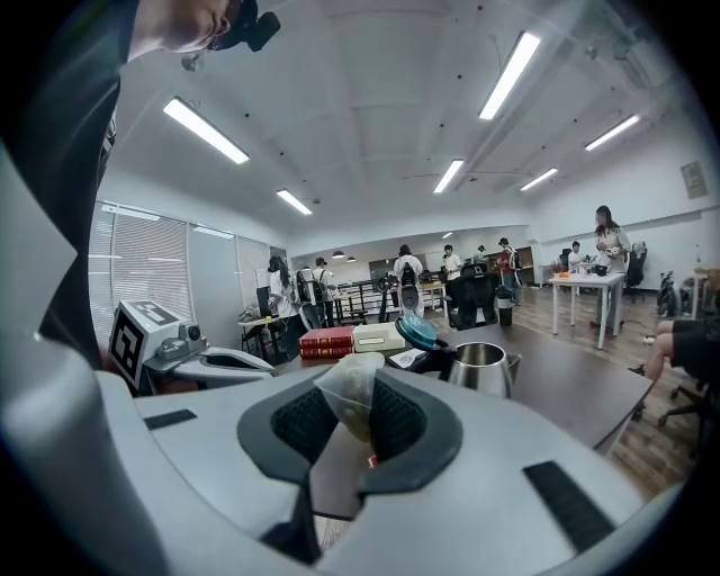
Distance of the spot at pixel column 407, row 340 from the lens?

About 26.6 centimetres

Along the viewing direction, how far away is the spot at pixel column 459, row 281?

About 165.4 centimetres

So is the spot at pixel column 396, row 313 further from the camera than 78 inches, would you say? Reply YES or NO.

YES

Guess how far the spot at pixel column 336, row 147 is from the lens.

About 288.6 centimetres

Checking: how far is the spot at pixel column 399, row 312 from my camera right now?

About 470.2 centimetres

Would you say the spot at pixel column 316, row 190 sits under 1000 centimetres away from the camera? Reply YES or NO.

YES

